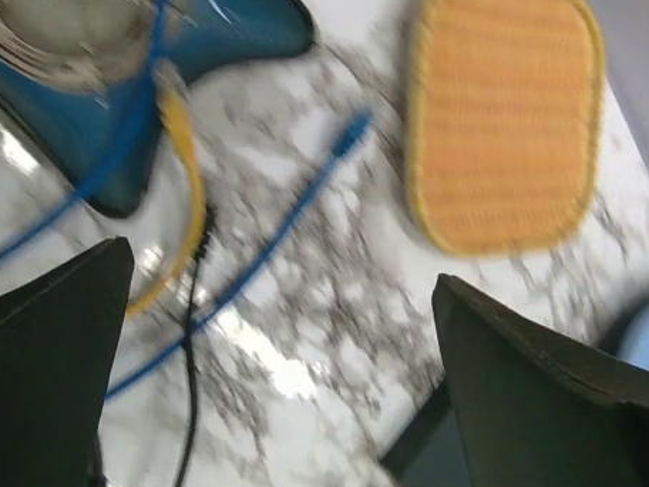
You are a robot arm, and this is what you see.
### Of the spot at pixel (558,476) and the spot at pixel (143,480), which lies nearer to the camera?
spot at pixel (558,476)

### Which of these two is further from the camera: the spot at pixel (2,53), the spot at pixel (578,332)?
spot at pixel (578,332)

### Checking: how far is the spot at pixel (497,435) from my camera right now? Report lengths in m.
0.104

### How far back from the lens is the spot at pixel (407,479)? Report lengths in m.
0.383

